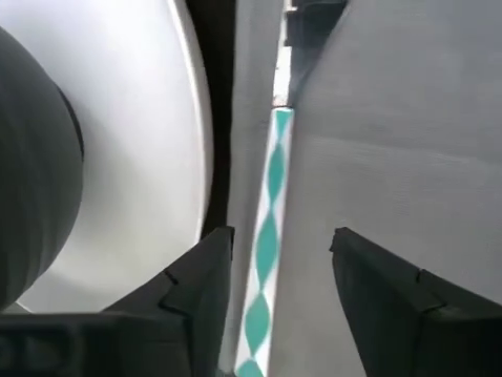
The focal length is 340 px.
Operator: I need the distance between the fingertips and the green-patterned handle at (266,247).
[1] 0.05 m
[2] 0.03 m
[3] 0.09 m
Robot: 2
